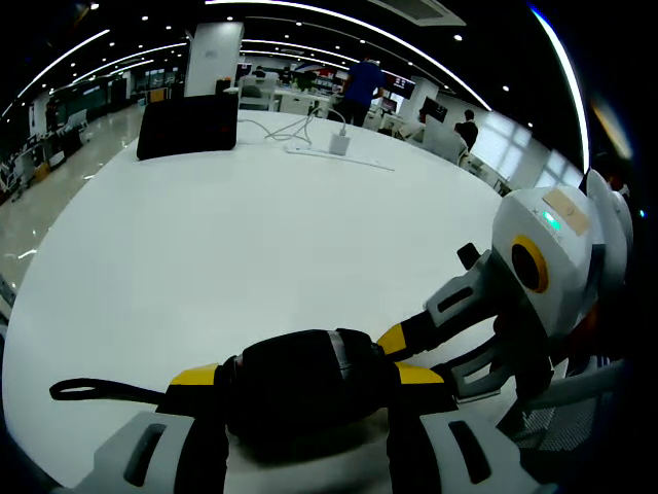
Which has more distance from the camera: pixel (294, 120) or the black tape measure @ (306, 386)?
pixel (294, 120)

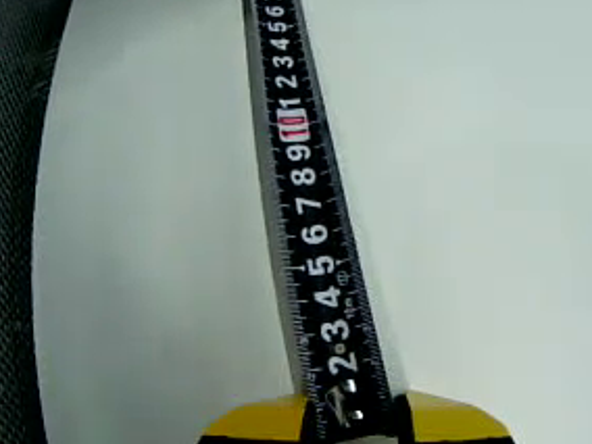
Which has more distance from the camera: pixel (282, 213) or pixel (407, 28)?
pixel (407, 28)

